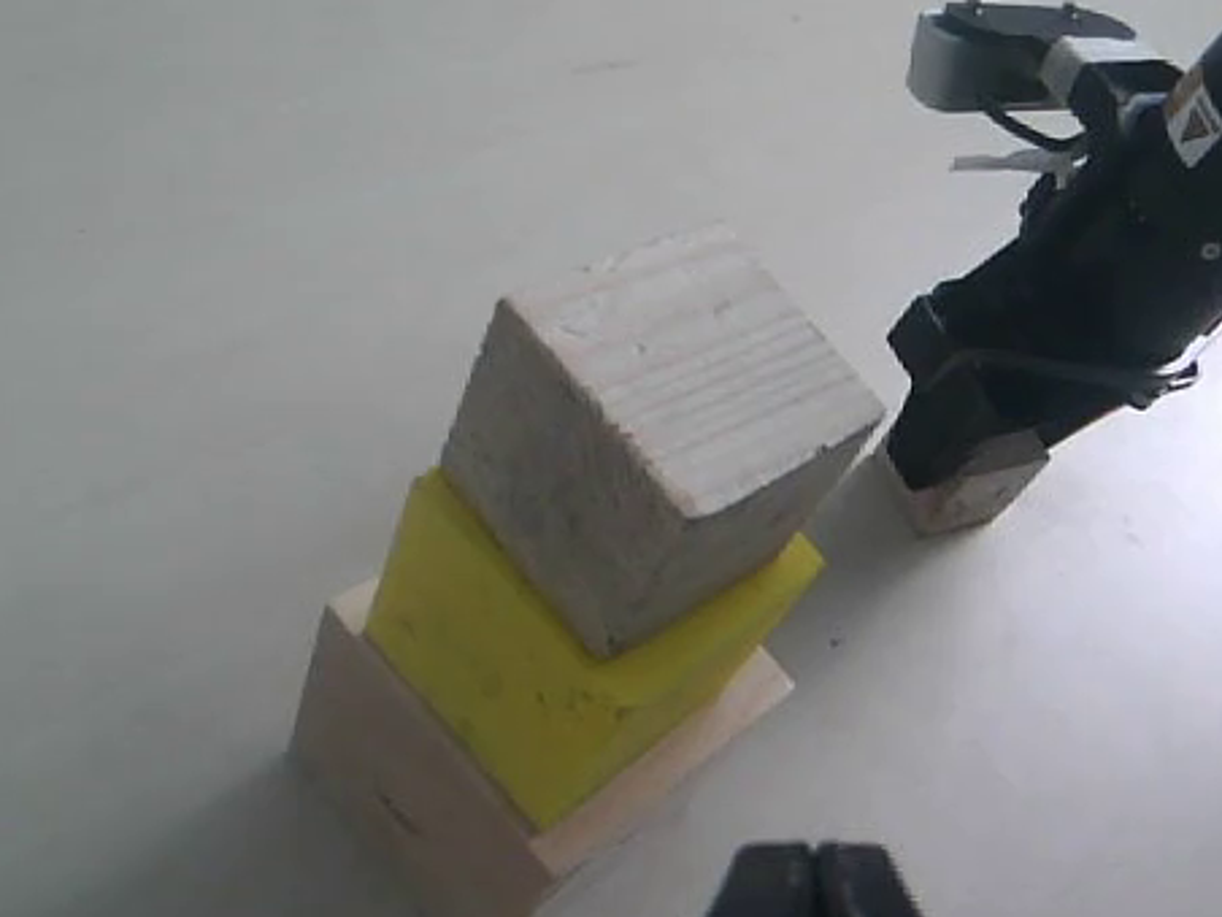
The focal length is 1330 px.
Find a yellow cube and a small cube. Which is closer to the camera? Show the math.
Yellow cube: pixel (552, 664), depth ≈ 24.7 cm
Small cube: pixel (661, 423), depth ≈ 21.2 cm
Compare the depths: 21.2 < 24.7
Answer: small cube
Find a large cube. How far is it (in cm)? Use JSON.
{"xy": [417, 785], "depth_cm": 30.6}
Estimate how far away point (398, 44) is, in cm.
49.9
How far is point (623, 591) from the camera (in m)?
0.226
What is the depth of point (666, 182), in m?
0.520
